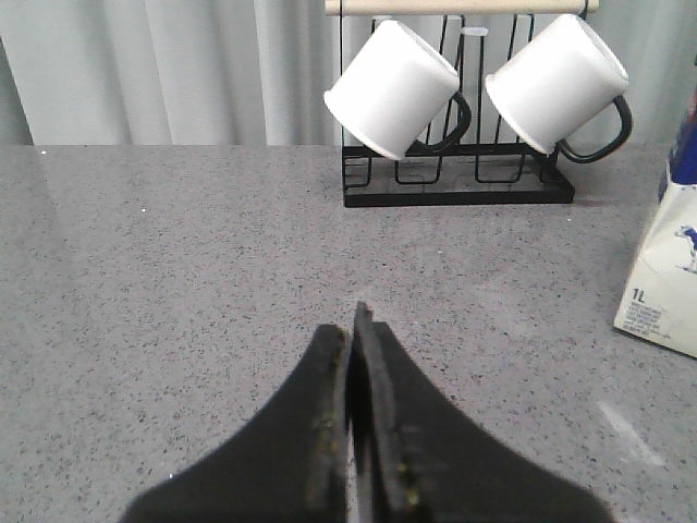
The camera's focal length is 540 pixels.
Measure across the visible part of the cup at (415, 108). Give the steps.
Physical size ~ 12.2 cm
Opposite edges: (354, 60), (456, 141)
Size in the image = sqrt((456 - 354)**2 + (141 - 60)**2) = 130 px
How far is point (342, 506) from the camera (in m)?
0.06
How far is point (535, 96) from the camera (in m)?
0.46
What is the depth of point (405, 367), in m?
0.09
